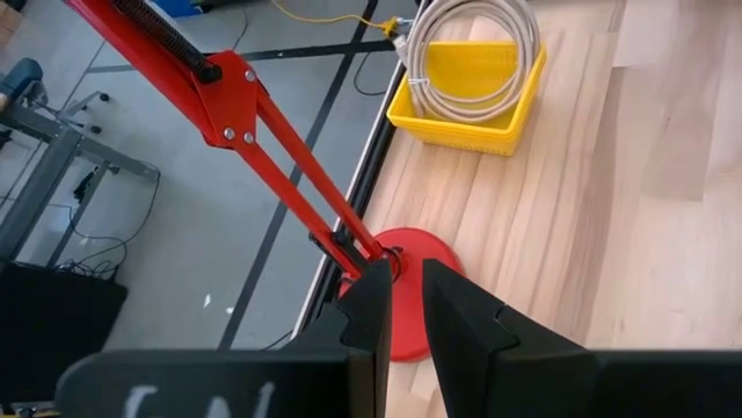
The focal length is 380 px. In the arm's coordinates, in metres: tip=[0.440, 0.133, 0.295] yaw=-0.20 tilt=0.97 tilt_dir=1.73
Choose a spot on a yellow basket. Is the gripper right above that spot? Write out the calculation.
Yellow basket: pixel (470, 65)
Where the gripper would land: (538, 382)
Gap right in the image ~ 0.003 m
Gap up in the image ~ 0.342 m
Image right, in the arm's axes = (cos(yaw), sin(yaw)) = (cos(-0.20), sin(-0.20)) = (0.980, -0.199)
Image up, in the arm's axes = (-sin(yaw), cos(yaw)) = (0.199, 0.980)
Move = gap right * image right + gap up * image up = 0.003 * (0.980, -0.199) + 0.342 * (0.199, 0.980) = (0.071, 0.335) m
Target = tip + move = (0.440, 0.133) + (0.071, 0.335) = (0.511, 0.468) m
Length of the move = sqrt(0.071**2 + 0.335**2) = 0.342 m
Lined up (within 0.02 m)? 0.342 >= 0.02, so no
